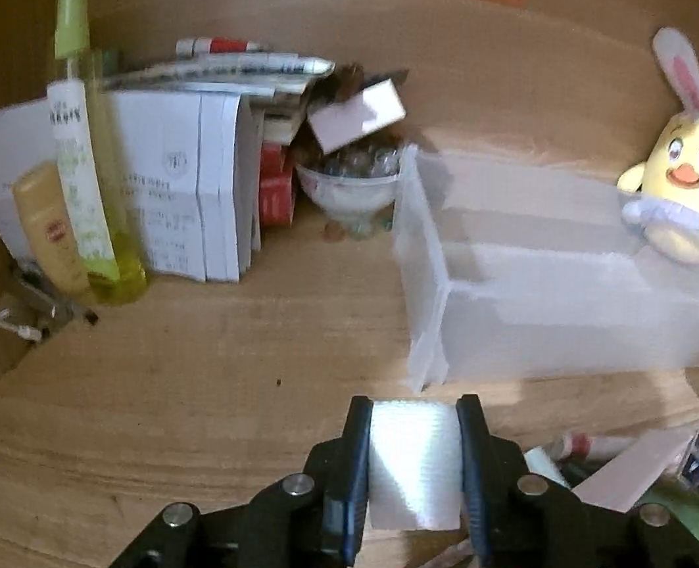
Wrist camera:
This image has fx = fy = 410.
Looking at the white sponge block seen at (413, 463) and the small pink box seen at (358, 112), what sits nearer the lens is the white sponge block.
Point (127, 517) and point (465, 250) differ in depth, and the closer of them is point (127, 517).
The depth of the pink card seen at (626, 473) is 126 millimeters.
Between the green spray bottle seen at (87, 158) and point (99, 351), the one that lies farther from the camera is point (99, 351).
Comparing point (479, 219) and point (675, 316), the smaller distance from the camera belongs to point (675, 316).
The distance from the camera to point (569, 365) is 217 millimeters.
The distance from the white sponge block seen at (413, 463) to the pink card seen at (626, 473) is 109 millimeters.
